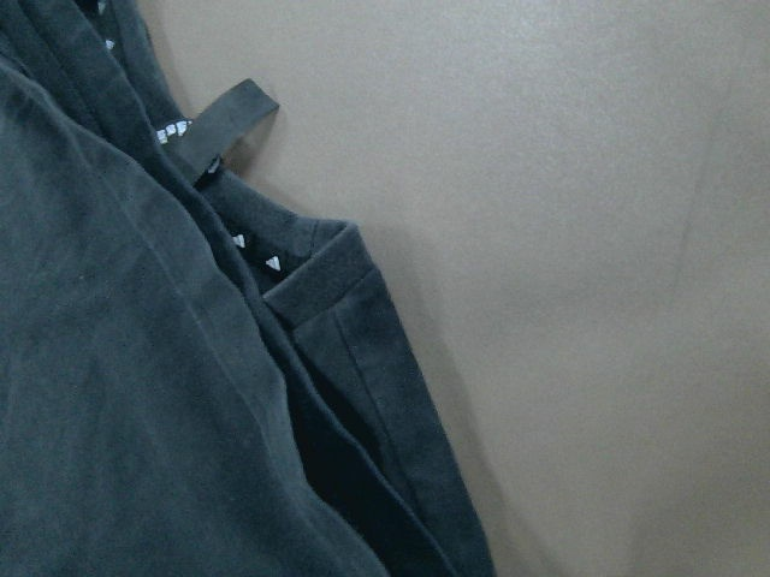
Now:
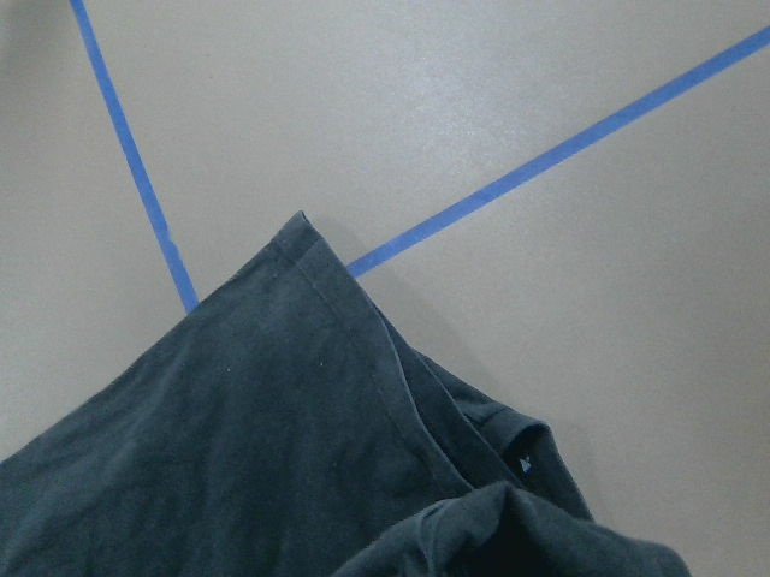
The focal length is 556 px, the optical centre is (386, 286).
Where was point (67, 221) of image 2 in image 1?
out of view
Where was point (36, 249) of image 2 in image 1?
out of view
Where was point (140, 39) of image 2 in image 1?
out of view
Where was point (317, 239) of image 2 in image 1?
out of view
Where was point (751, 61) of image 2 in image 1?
out of view
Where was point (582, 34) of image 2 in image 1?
out of view
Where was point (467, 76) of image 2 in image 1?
out of view
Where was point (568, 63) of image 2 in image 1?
out of view
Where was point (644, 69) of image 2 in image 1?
out of view
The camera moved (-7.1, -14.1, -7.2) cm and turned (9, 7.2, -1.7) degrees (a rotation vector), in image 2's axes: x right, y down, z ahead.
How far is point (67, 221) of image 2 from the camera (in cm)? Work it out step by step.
In image 1: out of view, so can't triangulate
Depth by eye ≈ 38.3 cm
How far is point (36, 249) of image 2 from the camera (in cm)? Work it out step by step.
In image 1: out of view, so can't triangulate
Depth by eye ≈ 38.1 cm
